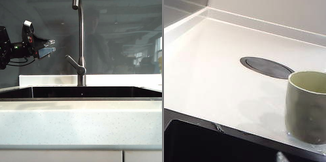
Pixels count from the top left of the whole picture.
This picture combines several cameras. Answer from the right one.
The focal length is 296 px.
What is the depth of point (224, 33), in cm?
121.5
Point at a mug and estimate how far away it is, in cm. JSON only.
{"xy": [315, 107], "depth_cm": 44.9}
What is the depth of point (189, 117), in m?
0.481
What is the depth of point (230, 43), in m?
1.057
